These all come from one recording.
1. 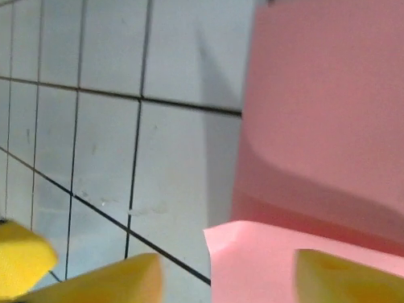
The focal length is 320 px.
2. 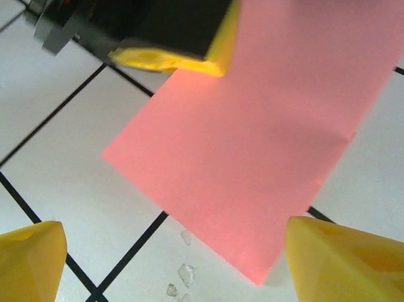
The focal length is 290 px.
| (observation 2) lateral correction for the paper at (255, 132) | right |
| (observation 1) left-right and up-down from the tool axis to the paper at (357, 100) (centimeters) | 5.4 right, 3.3 up |
